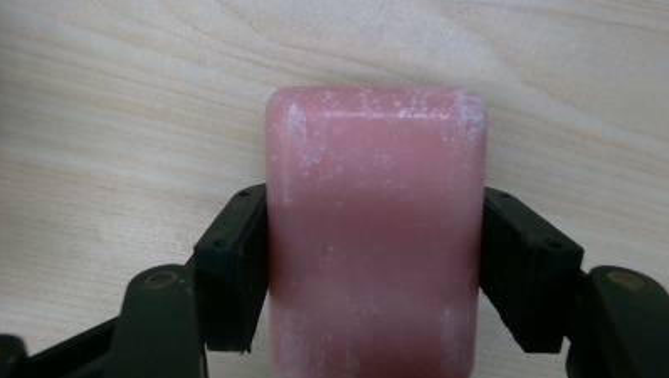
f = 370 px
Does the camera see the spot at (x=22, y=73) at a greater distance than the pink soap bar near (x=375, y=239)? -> Yep
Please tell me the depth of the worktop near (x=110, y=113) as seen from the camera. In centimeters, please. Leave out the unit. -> 11
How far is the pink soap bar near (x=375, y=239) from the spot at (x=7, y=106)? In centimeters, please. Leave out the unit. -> 12
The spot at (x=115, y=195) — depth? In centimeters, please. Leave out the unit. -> 11
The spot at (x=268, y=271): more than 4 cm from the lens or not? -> Yep
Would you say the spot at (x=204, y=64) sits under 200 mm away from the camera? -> Yep
